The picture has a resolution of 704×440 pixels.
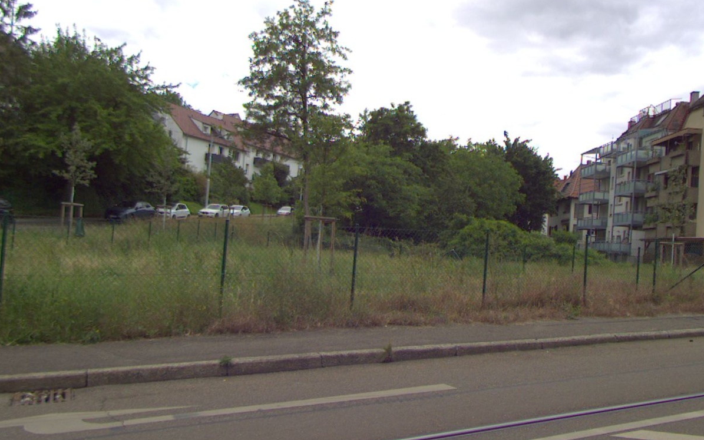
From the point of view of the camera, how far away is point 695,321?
10502 mm

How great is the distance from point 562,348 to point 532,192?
68.2m

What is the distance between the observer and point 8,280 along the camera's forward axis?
24.4 feet

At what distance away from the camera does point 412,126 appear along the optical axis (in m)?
58.6

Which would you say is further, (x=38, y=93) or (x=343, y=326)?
(x=38, y=93)

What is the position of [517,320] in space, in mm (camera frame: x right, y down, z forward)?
(2824, 1645, 9802)

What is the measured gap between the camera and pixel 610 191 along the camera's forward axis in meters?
60.7

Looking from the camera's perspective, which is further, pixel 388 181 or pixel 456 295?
pixel 388 181

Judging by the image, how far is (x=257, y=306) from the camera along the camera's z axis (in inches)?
335

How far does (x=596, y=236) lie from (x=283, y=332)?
2237 inches

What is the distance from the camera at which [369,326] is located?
335 inches

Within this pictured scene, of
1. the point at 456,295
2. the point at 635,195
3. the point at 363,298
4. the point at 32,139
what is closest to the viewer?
the point at 363,298

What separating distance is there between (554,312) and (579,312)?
1.94 feet

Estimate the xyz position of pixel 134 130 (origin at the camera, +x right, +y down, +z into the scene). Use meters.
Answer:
(-13.28, -5.23, 35.76)

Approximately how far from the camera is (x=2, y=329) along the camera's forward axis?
7.19 metres

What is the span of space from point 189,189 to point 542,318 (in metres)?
57.6

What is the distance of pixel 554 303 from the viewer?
434 inches

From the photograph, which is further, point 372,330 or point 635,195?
point 635,195

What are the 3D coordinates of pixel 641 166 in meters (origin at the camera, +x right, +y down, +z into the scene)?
(30.23, -5.35, 60.18)

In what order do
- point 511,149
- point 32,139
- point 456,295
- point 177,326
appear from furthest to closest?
point 511,149 > point 32,139 > point 456,295 > point 177,326

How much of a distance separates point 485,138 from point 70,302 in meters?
70.1

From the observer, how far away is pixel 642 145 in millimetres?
54178

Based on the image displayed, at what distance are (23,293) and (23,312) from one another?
0.24 meters
